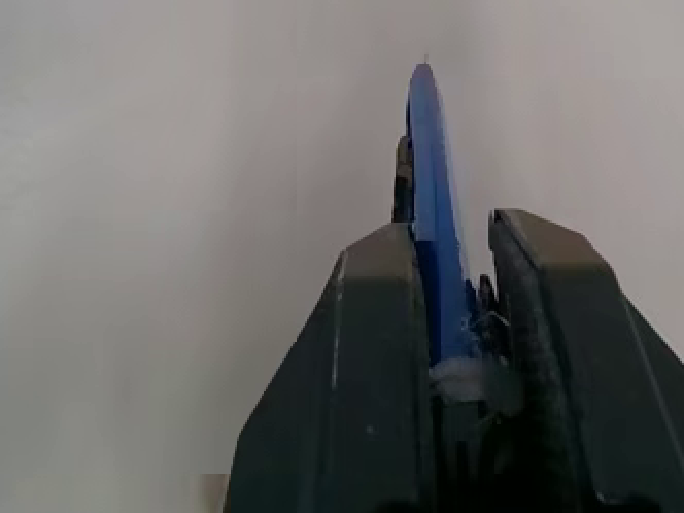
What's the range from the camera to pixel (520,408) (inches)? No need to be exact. About 3 in
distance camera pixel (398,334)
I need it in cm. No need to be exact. About 7 cm
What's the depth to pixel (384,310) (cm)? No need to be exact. About 7 cm
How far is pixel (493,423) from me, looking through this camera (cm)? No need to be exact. About 7 cm
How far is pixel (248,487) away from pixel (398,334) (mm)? About 17 mm
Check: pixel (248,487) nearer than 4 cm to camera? Nope
